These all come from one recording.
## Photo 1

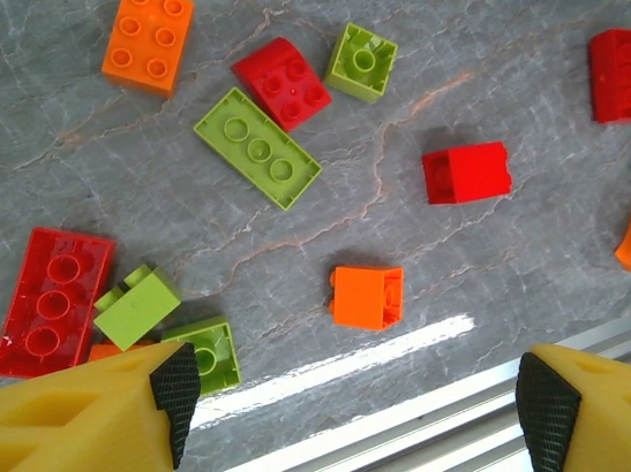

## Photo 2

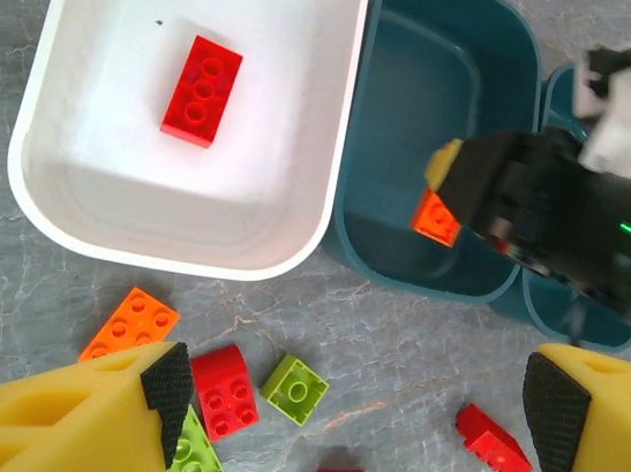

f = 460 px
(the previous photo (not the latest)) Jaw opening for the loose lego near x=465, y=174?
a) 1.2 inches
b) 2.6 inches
a)
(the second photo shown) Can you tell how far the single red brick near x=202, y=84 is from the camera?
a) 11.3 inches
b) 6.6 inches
a)
